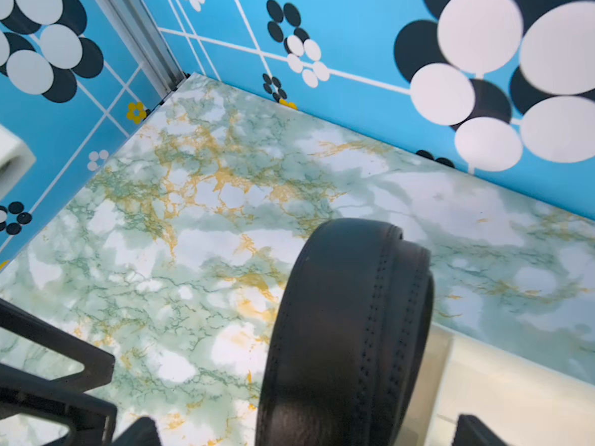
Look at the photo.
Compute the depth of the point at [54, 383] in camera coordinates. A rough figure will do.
5 in.
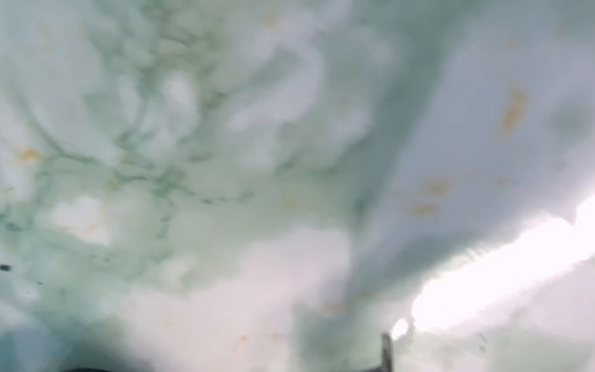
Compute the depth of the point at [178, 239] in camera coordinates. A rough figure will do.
5 in.
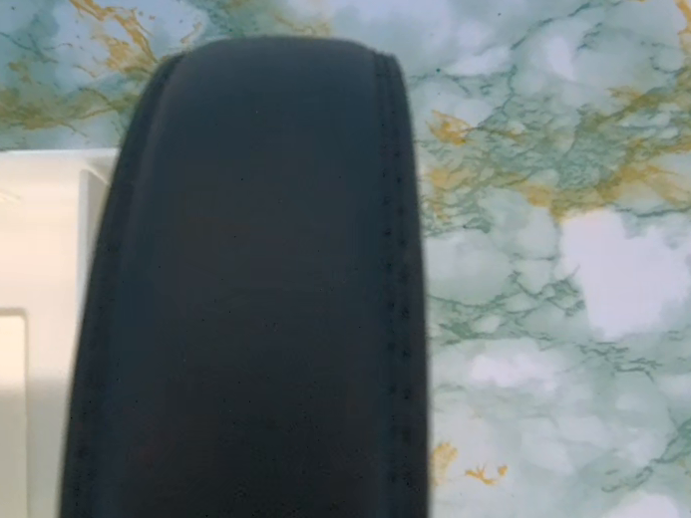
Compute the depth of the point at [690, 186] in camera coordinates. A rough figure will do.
10 in.
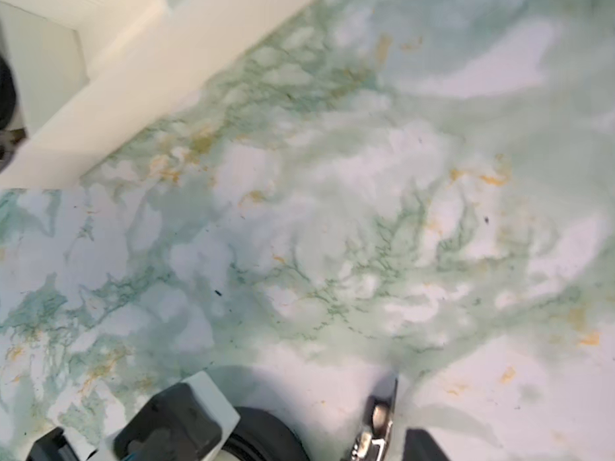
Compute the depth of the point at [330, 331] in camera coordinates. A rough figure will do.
10 in.
